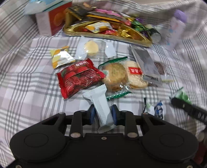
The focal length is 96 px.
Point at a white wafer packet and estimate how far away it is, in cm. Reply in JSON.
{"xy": [101, 110], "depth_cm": 13.8}
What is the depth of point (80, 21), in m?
0.259
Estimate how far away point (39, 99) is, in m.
0.152
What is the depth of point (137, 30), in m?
0.277
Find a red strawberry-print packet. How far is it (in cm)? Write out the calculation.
Position in the image: (79, 76)
Edge pixels: (59, 86), (96, 68)
Span in the image = sqrt((96 - 59)^2 + (86 - 68)^2) = 41 px
Real span ≈ 7.7 cm
Depth = focal length * real span / span in the image = 96 * 7.7 / 41 = 18.0 cm
